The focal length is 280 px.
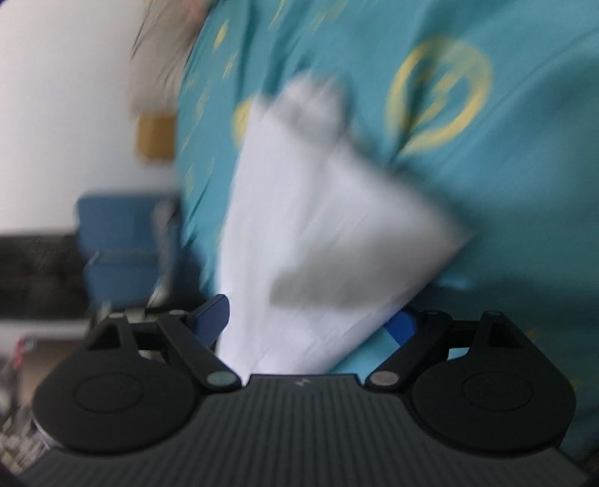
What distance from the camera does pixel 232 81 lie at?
41.7 centimetres

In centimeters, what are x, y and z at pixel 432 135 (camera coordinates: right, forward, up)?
(7.1, 13.6, 5.4)

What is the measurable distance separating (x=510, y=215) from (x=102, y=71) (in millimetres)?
1357

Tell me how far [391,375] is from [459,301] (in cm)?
9.1

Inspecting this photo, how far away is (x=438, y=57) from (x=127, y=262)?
5.398ft

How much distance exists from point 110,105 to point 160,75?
36.0 cm

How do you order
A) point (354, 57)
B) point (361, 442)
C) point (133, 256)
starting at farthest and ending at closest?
point (133, 256)
point (354, 57)
point (361, 442)

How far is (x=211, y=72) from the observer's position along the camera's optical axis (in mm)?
559

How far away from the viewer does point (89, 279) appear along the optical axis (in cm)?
126.5

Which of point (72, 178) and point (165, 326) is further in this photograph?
point (72, 178)

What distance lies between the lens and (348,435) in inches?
1.59

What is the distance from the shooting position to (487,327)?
0.236 ft

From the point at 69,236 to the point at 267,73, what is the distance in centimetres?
154.3

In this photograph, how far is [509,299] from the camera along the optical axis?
4.04 inches

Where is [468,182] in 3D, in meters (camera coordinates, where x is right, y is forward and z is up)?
(0.082, 0.121, 0.025)

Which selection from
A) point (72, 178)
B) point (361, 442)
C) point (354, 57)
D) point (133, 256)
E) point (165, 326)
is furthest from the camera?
point (133, 256)

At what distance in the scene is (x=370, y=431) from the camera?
0.041 metres

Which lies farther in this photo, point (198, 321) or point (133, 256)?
point (133, 256)

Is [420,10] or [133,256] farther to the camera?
[133,256]

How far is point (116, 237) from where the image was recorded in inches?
48.83

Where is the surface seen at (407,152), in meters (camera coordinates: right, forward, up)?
(0.060, 0.150, 0.047)

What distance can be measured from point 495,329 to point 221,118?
508 millimetres

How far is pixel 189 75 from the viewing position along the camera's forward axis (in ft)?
2.412
